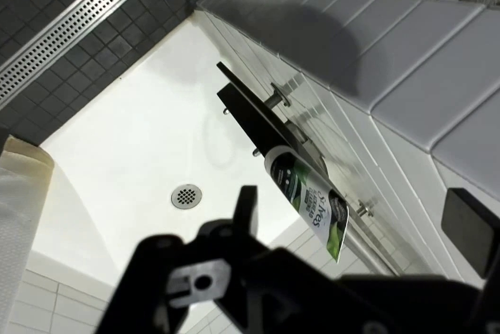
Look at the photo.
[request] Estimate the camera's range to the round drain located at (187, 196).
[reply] approx. 137.7 cm
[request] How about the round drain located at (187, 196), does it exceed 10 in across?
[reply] no
